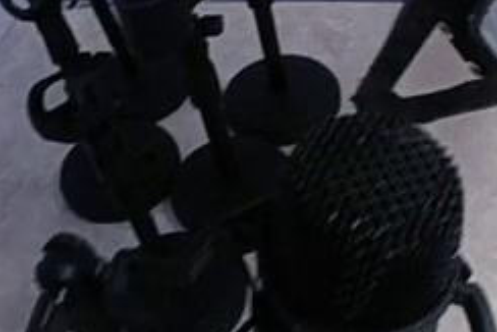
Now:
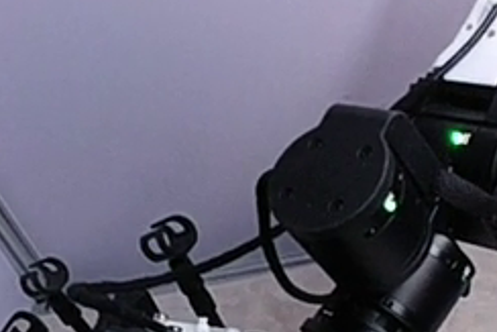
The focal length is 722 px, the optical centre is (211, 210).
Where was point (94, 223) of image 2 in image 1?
out of view
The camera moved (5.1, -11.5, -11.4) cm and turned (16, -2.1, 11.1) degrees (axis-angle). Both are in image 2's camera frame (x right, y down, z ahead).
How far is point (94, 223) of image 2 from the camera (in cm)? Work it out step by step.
Same point in image 1: out of view, so can't triangulate
Depth ≈ 102.4 cm
